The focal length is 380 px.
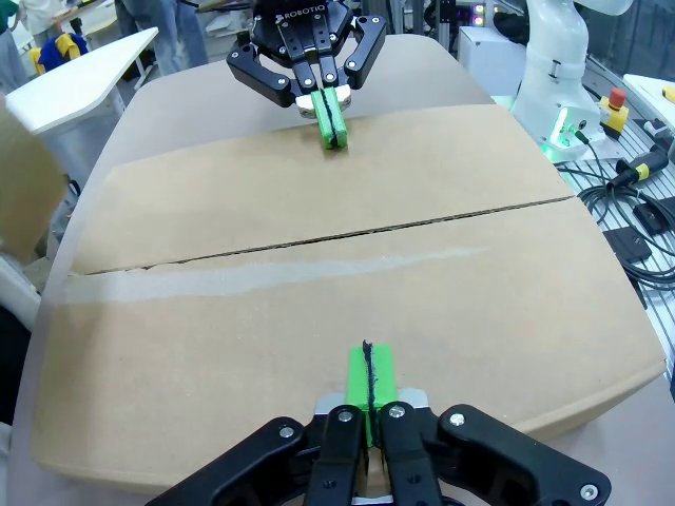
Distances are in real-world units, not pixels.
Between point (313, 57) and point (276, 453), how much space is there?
0.26 m

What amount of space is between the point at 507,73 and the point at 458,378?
1959 mm

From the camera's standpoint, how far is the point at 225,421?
0.499ft

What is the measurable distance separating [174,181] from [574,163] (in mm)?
672

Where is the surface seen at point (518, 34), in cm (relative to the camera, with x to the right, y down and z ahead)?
(90.9, -110.2, 151.3)

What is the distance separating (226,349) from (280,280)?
0.150ft

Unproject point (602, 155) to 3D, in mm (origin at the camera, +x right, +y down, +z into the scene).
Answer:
(525, -198, 601)

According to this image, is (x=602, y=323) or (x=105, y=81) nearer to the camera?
(x=602, y=323)

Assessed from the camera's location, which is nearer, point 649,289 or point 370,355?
point 370,355

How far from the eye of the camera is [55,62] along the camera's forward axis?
232.2 cm

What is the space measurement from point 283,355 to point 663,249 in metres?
0.64

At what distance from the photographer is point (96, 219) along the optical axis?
0.25 meters

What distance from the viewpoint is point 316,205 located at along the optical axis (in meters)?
0.23

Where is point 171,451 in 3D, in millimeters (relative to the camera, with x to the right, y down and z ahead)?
(-70, 84, 139)

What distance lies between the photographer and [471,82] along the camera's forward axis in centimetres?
52.0

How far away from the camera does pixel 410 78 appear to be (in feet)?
1.76

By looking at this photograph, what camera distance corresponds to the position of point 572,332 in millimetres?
156

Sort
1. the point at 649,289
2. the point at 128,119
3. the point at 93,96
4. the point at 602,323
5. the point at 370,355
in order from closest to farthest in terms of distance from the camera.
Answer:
the point at 370,355 < the point at 602,323 < the point at 649,289 < the point at 128,119 < the point at 93,96

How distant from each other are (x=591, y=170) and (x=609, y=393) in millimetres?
612

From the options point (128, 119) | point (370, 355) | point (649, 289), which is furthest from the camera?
point (128, 119)

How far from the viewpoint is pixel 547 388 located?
144 mm

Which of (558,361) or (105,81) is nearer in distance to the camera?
(558,361)

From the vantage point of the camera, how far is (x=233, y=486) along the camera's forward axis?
7.6cm
